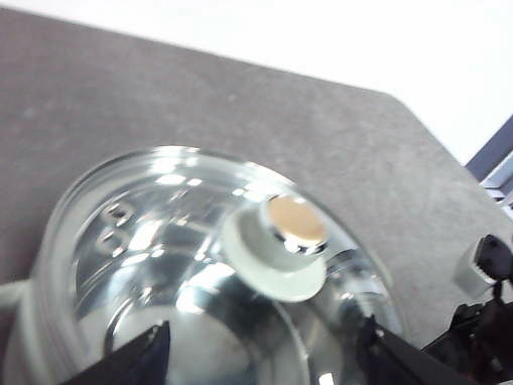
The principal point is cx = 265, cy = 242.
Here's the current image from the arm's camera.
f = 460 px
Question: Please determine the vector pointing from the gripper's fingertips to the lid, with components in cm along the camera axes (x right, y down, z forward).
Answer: (-0.5, 8.6, 25.6)

